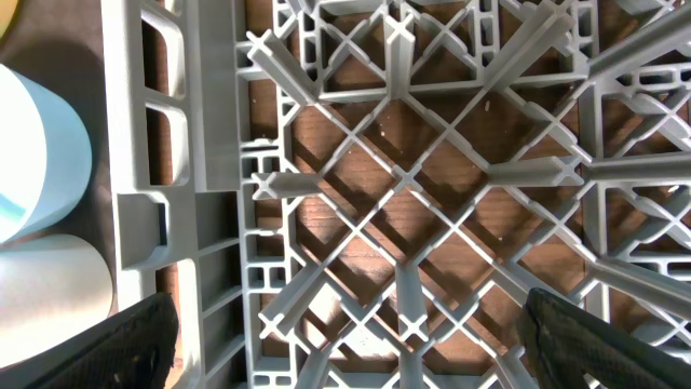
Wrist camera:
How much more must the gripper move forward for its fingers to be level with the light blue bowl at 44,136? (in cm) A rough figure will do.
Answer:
Measured along the approach axis, the fingertips are short of the light blue bowl at 44,136 by 12 cm.
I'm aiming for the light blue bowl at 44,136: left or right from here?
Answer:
Measured against the claw, the light blue bowl at 44,136 lies left.
